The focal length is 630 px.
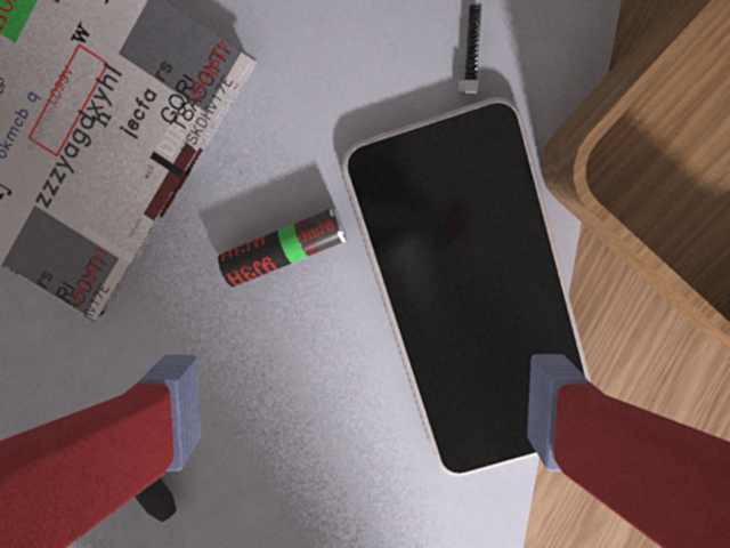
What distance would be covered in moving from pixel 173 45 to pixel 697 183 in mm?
206

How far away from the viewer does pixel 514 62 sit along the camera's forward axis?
0.240 m

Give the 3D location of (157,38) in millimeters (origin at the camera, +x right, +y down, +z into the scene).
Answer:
(-76, -86, 230)

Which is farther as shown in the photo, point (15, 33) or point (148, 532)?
point (148, 532)

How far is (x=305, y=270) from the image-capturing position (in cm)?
25.9

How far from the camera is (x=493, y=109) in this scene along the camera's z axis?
236 mm

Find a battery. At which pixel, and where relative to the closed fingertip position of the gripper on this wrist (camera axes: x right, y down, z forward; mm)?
(282, 248), offset (-32, -37, 101)

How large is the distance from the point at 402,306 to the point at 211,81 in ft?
0.369

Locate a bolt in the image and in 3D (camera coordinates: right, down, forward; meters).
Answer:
[472, 51], at (0.040, -0.082, 0.234)

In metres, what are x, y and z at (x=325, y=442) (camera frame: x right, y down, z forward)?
(-0.017, 0.074, 0.275)

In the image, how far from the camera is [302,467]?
0.912 ft

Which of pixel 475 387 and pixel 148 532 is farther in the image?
pixel 148 532

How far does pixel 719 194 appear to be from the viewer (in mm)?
247

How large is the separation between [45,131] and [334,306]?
130 mm

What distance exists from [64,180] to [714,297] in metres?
0.262

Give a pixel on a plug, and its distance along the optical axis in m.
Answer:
[157, 500], 0.269 m

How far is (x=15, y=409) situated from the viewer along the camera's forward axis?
274mm

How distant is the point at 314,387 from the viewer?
0.270 metres

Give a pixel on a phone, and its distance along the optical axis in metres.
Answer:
(465,274), 0.250 metres

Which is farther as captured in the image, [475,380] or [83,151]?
[475,380]

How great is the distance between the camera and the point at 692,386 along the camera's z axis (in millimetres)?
268
